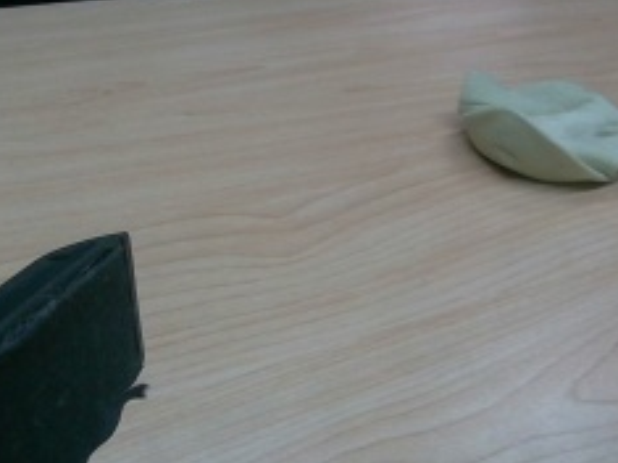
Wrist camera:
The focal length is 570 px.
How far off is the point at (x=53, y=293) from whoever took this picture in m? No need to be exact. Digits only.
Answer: 0.07
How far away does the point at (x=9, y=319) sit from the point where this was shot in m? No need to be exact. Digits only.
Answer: 0.07
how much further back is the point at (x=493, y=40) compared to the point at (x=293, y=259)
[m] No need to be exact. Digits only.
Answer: 0.18
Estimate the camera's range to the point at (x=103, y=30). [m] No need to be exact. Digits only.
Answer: 0.43
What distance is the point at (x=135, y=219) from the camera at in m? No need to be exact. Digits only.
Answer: 0.24
